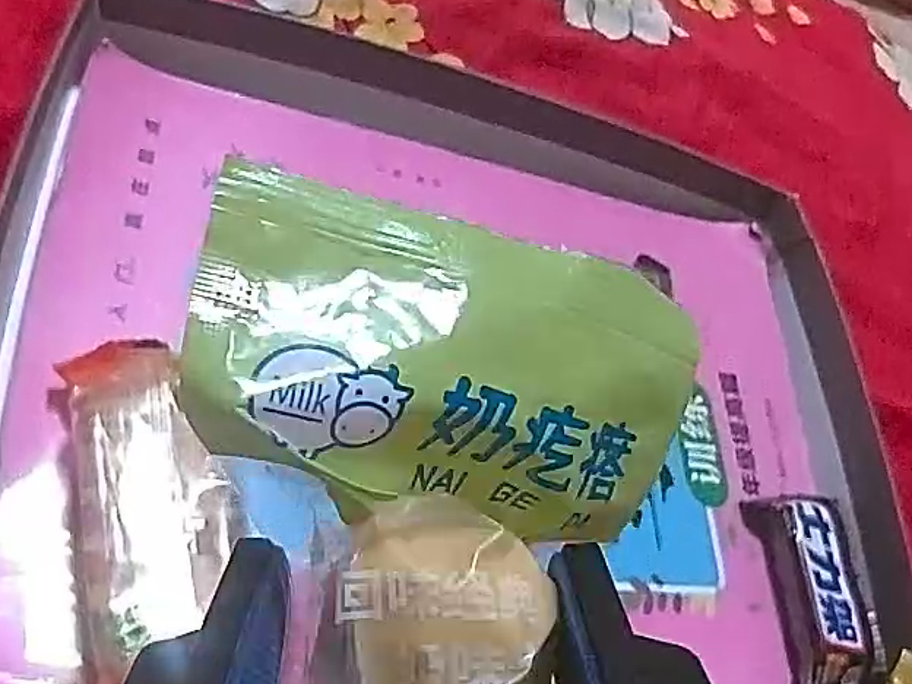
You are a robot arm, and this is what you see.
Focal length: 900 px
The green milk-snack pouch has a width of 3.6 cm.
In this photo, of the orange-ended wafer pack and the green milk-snack pouch, the one closer to the camera is the green milk-snack pouch.
The dark chocolate bar has a depth from the camera of 27.2 cm.
Looking through the camera, the shallow grey tray is about 21.9 cm away.
